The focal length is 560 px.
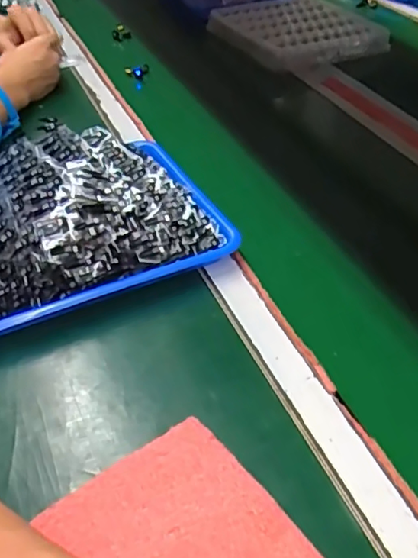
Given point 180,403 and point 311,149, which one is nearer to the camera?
point 180,403

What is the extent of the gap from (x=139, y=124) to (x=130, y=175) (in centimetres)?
25.6

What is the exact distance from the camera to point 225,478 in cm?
40.2

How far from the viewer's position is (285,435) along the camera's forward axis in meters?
0.43

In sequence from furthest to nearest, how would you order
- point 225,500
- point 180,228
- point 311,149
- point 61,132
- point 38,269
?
point 311,149 → point 61,132 → point 180,228 → point 38,269 → point 225,500

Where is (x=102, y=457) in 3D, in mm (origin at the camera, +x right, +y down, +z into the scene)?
(-79, 133, 424)

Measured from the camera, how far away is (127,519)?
0.38m

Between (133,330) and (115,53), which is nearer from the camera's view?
(133,330)

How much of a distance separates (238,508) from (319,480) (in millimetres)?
65

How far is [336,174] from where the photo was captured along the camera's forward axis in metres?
2.11

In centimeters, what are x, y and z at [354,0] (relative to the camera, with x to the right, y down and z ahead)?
(33.1, -63.5, 127.0)

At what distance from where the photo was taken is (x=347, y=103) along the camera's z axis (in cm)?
86.3

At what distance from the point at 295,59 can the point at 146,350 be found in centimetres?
65.7

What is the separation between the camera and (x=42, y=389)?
0.47 meters

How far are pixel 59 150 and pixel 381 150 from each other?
1.62 metres

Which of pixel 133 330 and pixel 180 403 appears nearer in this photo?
pixel 180 403

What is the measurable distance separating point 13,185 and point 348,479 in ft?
1.33

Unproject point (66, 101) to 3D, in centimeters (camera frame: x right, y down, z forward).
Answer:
(-22.1, -27.5, 87.0)

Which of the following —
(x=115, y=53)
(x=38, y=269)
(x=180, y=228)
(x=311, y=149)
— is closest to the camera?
(x=38, y=269)

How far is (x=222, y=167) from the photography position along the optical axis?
1.12 metres

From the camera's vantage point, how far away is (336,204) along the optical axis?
2.21 m

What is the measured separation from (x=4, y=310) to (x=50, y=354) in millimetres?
59

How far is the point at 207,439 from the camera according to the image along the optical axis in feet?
1.40
